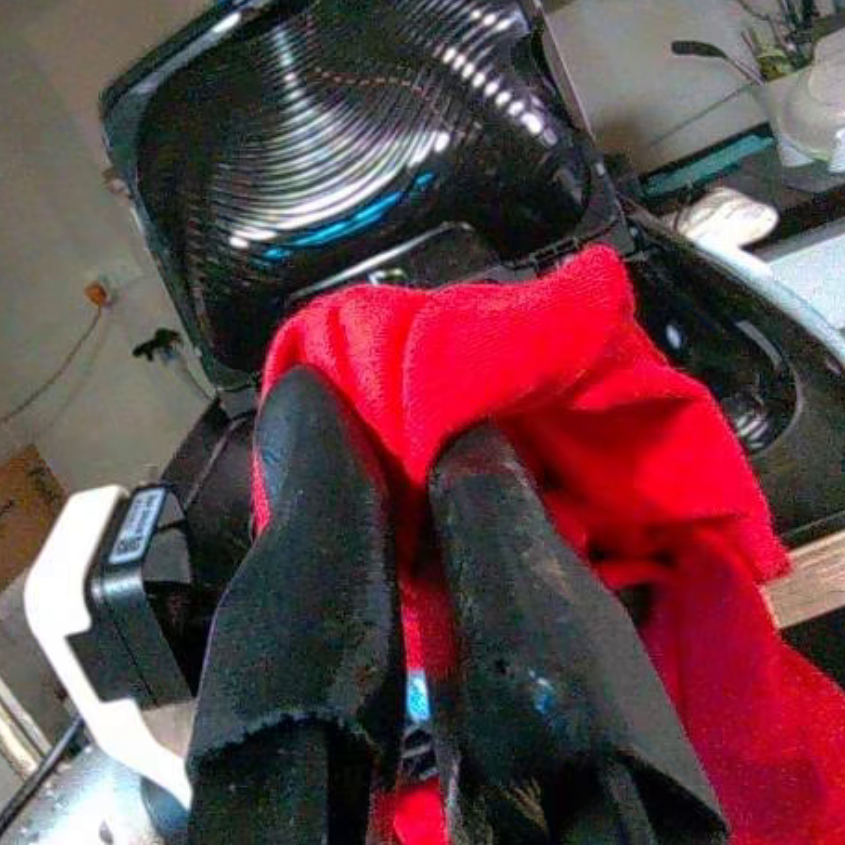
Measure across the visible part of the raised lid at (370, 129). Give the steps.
Physical span ≈ 45.8 cm
Endpoints: (136, 209), (551, 68)
Apparent span = √((551 − 136)² + (209 − 68)²) = 438 px
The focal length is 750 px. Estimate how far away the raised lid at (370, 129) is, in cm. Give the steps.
Distance = focal length × physical span / apparent span = 750 × 45.8 / 438 = 78.4 cm
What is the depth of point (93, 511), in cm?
17.8
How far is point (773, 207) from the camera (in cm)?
103.0
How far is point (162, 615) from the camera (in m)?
0.16
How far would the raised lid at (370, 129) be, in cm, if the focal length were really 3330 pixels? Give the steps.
Distance = focal length × physical span / apparent span = 3330 × 45.8 / 438 = 348.2 cm
